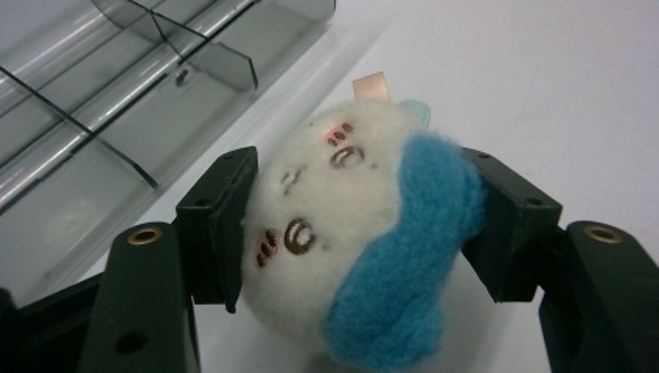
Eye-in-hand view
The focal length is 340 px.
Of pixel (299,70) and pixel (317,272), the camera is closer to pixel (317,272).
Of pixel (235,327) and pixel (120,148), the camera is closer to pixel (235,327).
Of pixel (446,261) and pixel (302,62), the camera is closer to pixel (446,261).
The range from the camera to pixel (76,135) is 0.150 meters.
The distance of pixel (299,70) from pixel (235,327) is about 0.118 meters.
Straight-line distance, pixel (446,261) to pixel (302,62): 0.133 meters.
